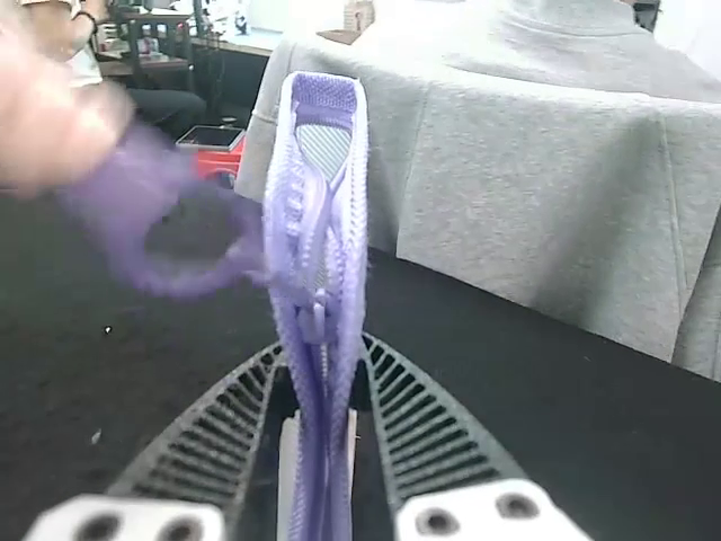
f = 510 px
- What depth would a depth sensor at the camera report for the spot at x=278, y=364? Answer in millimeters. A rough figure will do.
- 123 millimeters
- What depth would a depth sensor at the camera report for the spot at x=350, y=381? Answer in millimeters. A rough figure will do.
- 122 millimeters
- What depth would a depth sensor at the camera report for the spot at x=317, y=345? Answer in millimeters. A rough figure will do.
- 129 millimeters
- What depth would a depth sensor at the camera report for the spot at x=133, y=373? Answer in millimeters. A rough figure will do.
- 362 millimeters
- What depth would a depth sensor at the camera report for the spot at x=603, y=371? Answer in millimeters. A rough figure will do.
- 407 millimeters
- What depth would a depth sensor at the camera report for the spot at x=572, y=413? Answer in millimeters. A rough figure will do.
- 367 millimeters
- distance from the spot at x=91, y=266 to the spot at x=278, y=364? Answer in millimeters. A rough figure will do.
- 412 millimeters
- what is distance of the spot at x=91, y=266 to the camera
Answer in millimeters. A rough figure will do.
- 463 millimeters
